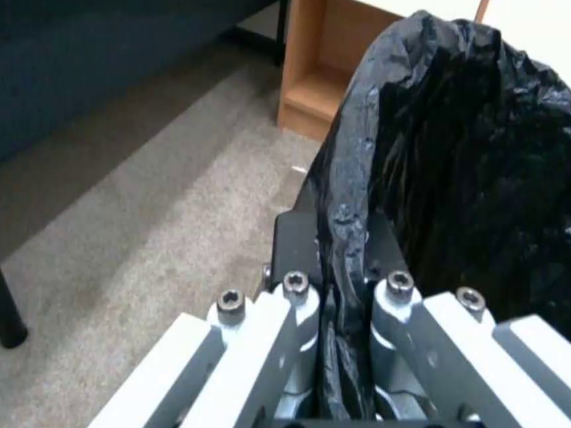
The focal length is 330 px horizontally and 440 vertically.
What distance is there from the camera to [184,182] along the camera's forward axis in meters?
0.661

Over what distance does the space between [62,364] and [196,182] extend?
0.333 metres

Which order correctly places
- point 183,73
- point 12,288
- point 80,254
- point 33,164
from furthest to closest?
point 183,73
point 33,164
point 80,254
point 12,288

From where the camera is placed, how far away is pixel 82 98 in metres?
0.395

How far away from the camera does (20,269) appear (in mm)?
482

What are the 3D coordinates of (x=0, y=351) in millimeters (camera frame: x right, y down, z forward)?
(-352, 127, 411)

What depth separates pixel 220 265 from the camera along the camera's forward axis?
54.5 cm

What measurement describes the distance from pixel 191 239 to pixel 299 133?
1.307ft

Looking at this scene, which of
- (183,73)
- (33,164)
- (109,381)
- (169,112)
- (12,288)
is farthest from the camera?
(183,73)

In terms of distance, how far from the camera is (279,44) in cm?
114.5

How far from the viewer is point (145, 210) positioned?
59.6 cm

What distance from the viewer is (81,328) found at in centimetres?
44.3

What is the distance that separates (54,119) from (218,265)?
270 mm

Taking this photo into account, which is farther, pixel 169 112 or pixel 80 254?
pixel 169 112

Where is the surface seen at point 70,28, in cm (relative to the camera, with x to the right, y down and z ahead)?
(-23.1, -15.1, 35.3)

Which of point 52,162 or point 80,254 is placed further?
point 52,162

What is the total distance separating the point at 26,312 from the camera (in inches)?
17.52

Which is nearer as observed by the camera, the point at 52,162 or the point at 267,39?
the point at 52,162

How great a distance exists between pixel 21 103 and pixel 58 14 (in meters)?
0.077

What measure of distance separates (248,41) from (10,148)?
96.9cm

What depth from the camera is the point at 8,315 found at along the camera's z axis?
39.9cm

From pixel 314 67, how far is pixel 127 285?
28.94 inches

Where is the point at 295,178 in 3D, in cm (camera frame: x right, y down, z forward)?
(2.4, -6.1, 73.2)
